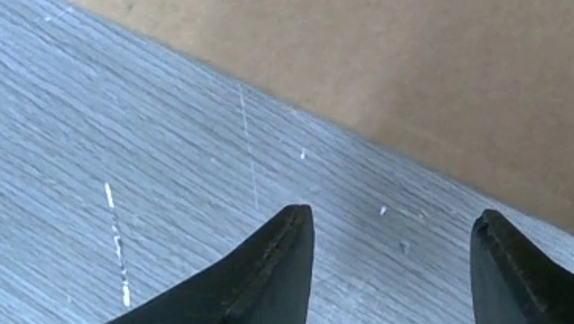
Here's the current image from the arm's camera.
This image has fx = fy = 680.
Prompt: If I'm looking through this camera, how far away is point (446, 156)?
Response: 0.238 m.

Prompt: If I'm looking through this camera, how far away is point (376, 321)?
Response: 0.240 m.

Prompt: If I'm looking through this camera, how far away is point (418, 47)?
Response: 0.241 m.

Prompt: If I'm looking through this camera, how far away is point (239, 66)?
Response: 0.258 m.

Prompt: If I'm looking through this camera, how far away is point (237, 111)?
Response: 0.249 m.

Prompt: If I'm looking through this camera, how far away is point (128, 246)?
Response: 0.260 m.

